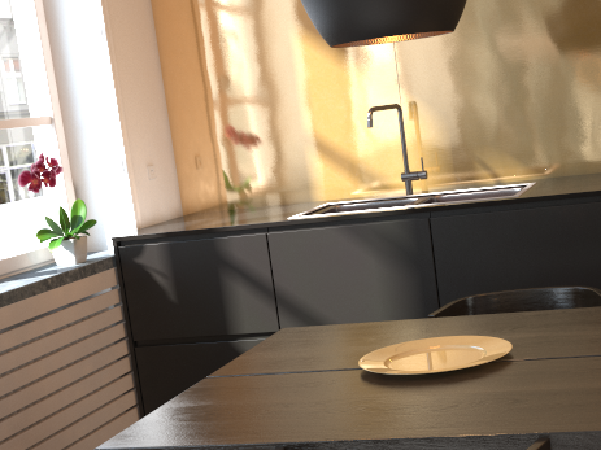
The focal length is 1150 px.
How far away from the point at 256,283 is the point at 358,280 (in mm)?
407

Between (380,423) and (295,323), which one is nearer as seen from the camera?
(380,423)

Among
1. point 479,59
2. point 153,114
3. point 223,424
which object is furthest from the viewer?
point 153,114

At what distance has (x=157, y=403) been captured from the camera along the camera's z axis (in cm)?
457

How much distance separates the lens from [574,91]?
456cm

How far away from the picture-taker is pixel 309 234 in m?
4.26

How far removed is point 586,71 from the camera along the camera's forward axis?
4536mm

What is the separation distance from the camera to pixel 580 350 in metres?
2.52

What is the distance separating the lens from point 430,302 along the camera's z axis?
4144 mm

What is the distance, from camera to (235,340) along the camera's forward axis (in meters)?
4.45

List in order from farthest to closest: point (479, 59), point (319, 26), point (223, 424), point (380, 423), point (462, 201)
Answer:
1. point (479, 59)
2. point (462, 201)
3. point (319, 26)
4. point (223, 424)
5. point (380, 423)

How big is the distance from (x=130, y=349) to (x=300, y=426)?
2.45 m

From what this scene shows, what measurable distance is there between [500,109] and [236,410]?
2.59 m

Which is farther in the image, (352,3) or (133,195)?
(133,195)

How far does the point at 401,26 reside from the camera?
240 cm

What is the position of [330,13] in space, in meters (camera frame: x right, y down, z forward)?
(0.06, -0.44, 2.43)

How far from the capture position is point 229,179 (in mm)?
5104

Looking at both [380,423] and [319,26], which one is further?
[319,26]

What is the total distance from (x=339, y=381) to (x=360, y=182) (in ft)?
7.95

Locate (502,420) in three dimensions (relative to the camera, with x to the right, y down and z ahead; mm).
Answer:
(371, 359, 2072)

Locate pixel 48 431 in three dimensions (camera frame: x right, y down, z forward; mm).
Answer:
(-874, 719, 4016)

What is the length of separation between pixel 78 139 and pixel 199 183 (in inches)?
24.1

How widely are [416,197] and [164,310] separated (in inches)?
43.2
